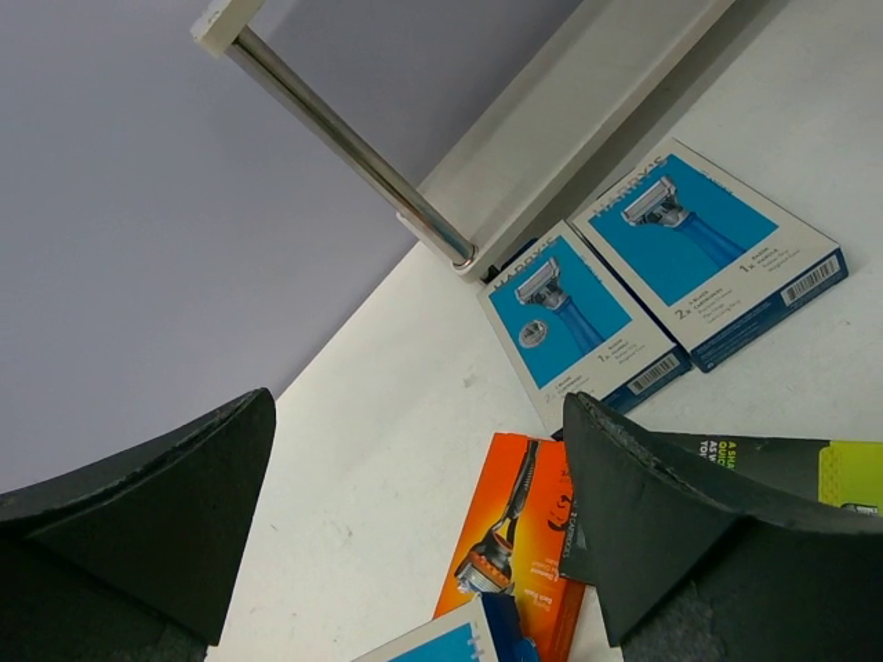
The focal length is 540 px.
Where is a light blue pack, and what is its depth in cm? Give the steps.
Position in the image: (715, 258)
Endpoints: (644, 304), (763, 197)
Size in pixels = √((763 − 644)² + (304 − 197)²) = 160 px
Actual size ≈ 11.2 cm
Depth = focal length × actual size ÷ size in pixels = 540 × 11.2 ÷ 160 = 37.8 cm
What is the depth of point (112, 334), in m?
0.637
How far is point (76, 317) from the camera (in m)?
0.612
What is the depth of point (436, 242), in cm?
51.0
